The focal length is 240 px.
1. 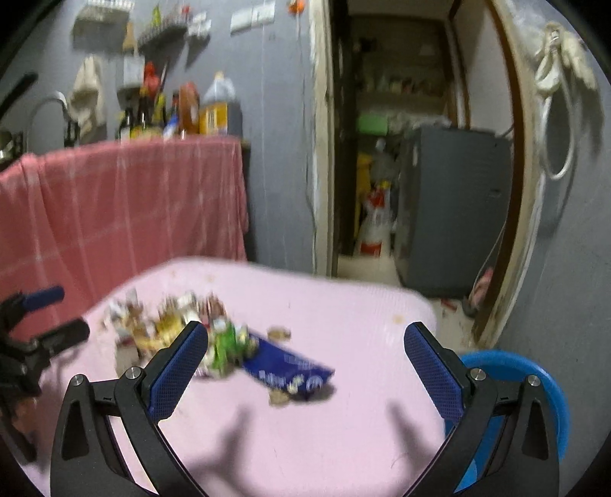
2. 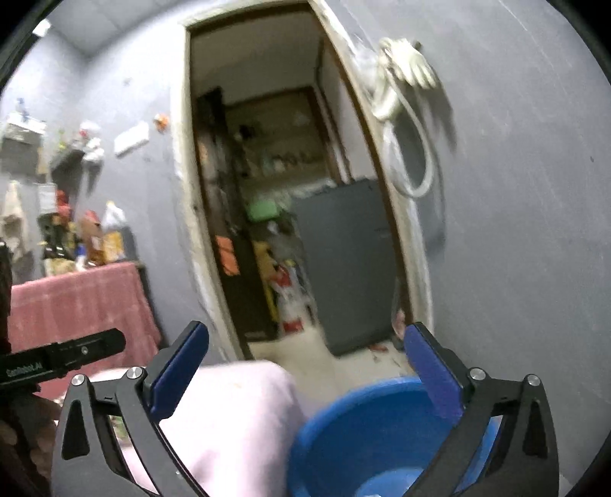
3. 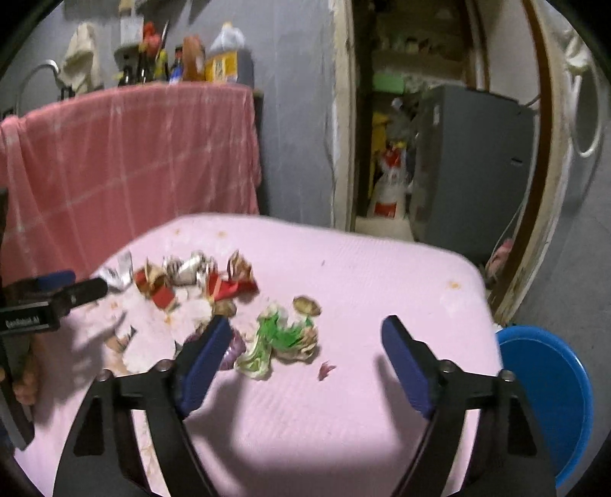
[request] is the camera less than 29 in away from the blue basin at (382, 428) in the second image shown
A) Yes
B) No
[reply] A
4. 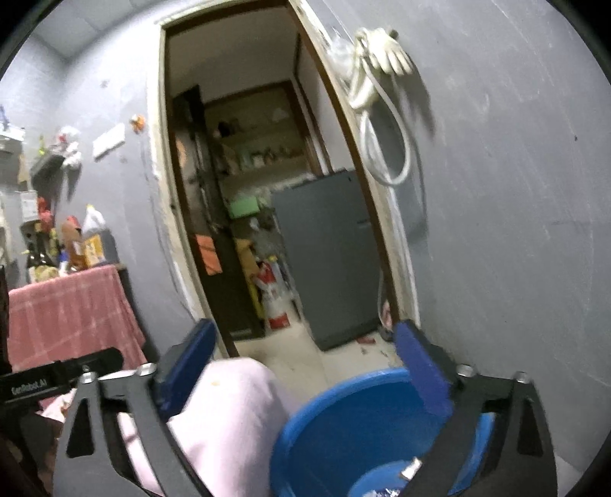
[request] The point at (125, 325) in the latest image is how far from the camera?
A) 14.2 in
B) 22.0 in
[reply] B
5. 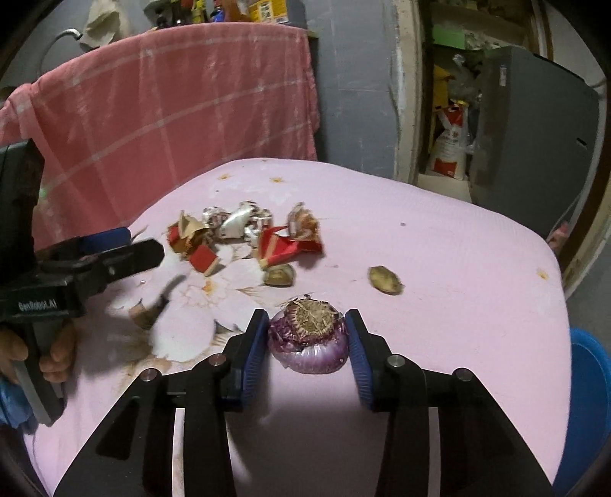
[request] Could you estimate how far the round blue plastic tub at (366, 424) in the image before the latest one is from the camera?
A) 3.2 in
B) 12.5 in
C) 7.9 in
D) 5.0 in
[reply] B
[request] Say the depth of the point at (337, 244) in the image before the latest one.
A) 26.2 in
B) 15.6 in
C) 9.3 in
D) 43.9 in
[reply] D
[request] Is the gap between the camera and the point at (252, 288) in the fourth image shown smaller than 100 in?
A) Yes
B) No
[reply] A
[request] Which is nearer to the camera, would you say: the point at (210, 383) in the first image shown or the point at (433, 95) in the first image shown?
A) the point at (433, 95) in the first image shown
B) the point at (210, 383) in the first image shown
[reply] B
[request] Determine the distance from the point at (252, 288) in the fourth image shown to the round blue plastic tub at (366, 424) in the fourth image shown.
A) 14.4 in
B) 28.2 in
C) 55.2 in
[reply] C
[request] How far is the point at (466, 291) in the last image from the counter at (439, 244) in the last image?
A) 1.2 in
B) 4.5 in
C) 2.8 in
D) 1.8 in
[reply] D
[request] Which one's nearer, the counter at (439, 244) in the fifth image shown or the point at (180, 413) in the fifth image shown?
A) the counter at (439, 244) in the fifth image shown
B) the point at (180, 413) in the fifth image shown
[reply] B
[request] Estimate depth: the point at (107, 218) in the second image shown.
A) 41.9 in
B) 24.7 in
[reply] B
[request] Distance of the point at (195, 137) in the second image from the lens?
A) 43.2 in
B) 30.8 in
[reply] B
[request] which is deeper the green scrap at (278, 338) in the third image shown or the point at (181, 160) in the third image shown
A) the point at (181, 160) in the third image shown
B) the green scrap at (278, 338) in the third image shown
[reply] A
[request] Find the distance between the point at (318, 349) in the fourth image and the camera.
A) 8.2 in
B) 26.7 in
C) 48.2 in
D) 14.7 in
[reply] C
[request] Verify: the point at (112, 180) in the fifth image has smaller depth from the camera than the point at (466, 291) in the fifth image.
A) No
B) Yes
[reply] A
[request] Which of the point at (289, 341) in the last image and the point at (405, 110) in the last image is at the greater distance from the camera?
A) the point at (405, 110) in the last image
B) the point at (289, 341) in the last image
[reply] A
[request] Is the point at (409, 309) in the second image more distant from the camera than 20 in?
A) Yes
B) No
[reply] A
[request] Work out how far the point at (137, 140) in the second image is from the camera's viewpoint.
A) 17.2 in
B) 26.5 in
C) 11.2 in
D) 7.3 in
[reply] B
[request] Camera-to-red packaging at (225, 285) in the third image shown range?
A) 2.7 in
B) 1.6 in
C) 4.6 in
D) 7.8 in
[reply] D
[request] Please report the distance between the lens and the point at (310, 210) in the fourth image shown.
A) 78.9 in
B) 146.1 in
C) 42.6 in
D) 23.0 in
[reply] C
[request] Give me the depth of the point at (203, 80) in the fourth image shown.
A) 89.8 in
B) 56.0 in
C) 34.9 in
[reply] B
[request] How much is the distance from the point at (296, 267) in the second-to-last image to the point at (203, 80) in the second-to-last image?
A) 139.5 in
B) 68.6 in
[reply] B
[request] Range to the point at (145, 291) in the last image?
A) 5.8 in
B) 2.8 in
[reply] A
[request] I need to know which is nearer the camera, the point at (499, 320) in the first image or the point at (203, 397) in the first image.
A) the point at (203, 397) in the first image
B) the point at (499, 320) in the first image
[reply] A
